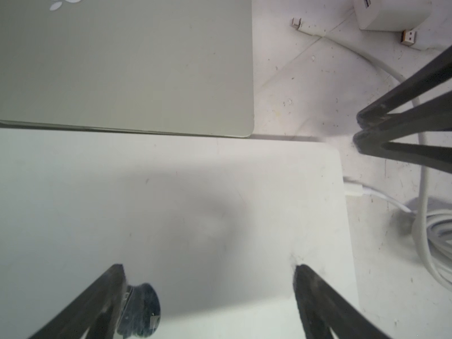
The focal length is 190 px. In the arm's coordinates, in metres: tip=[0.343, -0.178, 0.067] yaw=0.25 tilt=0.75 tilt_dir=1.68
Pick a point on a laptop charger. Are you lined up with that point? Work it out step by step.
Laptop charger: at (386, 16)
Spot straight below the gripper: (206, 260)
Offset right in the image ~ 0.184 m
Offset up in the image ~ 0.217 m
Image right, in the arm's axes = (cos(yaw), sin(yaw)) = (cos(0.25), sin(0.25)) = (0.969, 0.247)
Image up, in the arm's axes = (-sin(yaw), cos(yaw)) = (-0.247, 0.969)
Move = offset right * image right + offset up * image up = 0.184 * (0.969, 0.247) + 0.217 * (-0.247, 0.969) = (0.125, 0.256) m
Target = tip + move = (0.343, -0.178) + (0.125, 0.256) = (0.468, 0.078) m
Distance to move = sqrt(0.125**2 + 0.256**2) = 0.285 m
Lined up (within 0.02 m)? 0.285 >= 0.02, so no
